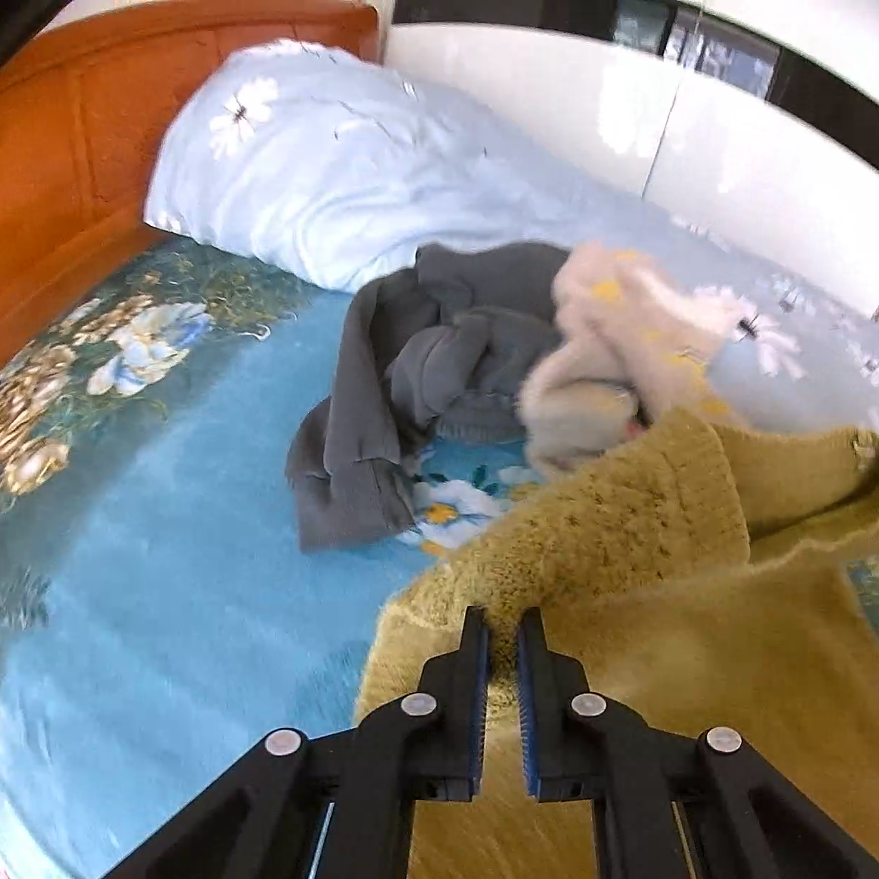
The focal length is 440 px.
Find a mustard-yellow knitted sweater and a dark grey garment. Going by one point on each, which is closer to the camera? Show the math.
Mustard-yellow knitted sweater: pixel (684, 562), depth ≈ 12.3 cm
Dark grey garment: pixel (343, 462), depth ≈ 30.5 cm
Comparison: 12.3 < 30.5
Closer: mustard-yellow knitted sweater
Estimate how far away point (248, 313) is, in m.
0.472
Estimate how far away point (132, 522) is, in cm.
28.4
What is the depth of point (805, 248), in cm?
105.2
